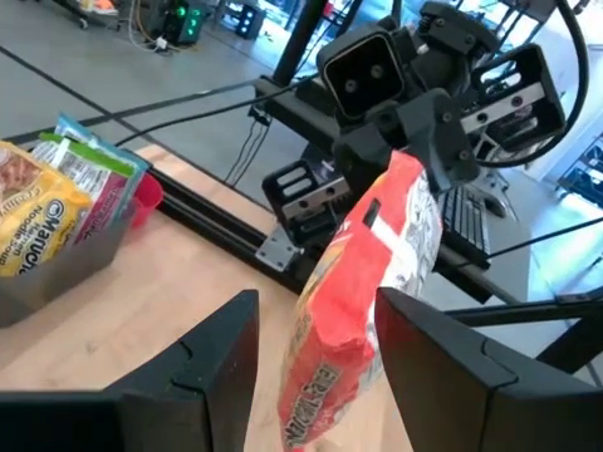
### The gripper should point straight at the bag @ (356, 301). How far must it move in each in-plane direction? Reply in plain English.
Getting the TCP in line with the bag @ (356, 301) takes 0.012 m right and 0.003 m down.

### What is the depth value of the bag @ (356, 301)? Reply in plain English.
Looking through the camera, the bag @ (356, 301) is about 0.114 m away.

